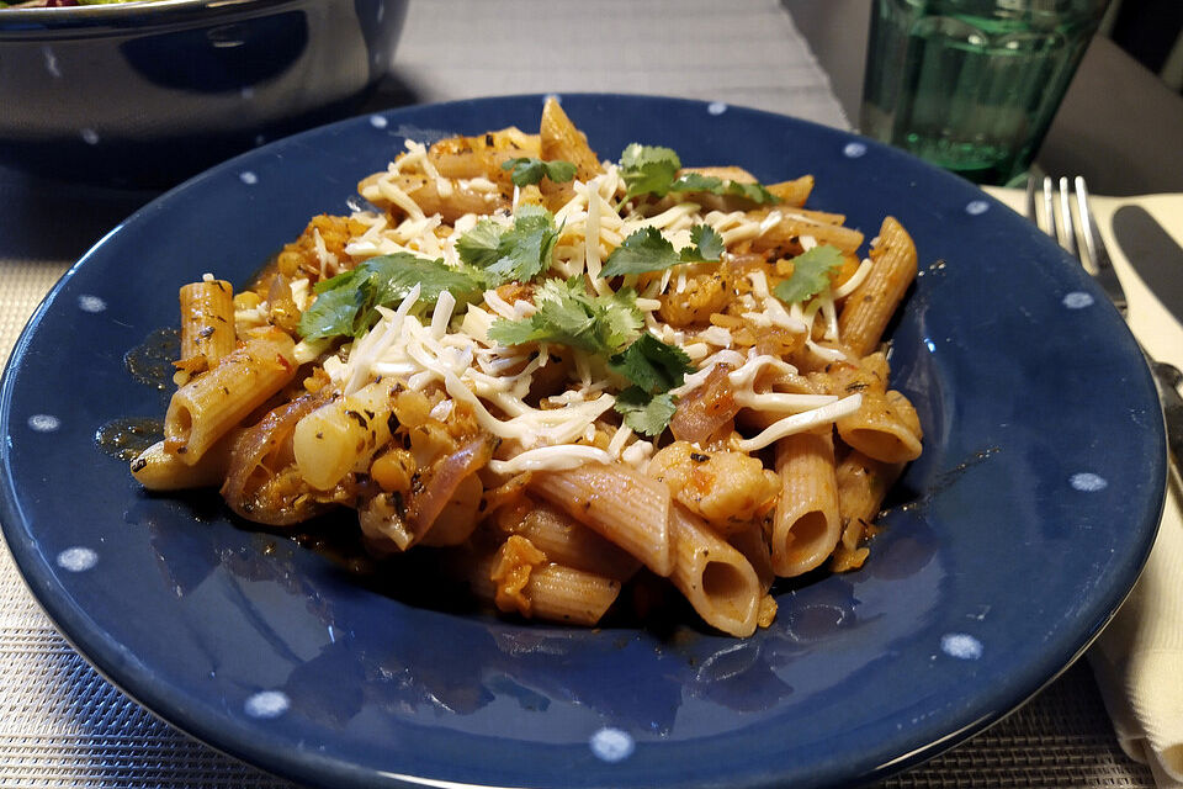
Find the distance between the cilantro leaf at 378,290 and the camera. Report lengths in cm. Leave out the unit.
30
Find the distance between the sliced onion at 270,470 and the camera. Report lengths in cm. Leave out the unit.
28
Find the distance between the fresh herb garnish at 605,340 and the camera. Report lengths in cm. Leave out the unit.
29
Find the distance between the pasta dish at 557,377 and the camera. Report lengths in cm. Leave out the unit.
30
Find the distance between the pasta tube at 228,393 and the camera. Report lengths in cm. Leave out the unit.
28
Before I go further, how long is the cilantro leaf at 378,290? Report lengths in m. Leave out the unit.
0.04
